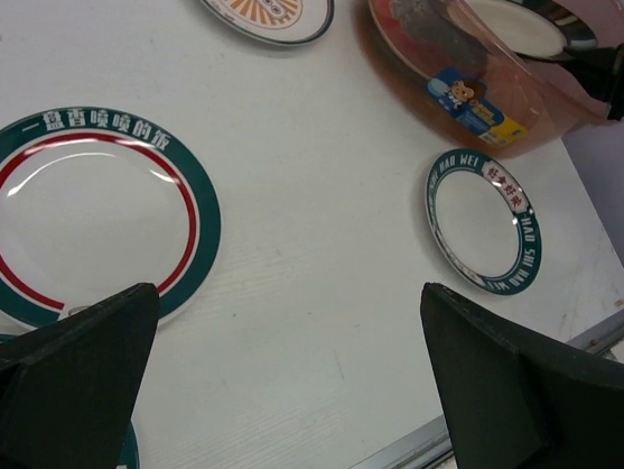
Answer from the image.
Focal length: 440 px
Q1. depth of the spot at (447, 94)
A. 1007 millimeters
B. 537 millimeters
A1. B.

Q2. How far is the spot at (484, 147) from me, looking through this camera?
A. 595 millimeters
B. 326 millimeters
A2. A.

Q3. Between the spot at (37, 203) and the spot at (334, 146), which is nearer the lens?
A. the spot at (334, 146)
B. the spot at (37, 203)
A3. B.

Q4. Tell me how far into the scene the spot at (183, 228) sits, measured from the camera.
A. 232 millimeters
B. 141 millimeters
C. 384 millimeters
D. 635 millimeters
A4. C.

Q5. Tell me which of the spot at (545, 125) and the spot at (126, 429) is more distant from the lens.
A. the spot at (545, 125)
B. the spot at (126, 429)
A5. A.

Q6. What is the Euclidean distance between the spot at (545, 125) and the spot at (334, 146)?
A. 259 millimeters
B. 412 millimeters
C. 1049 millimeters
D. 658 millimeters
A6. A.

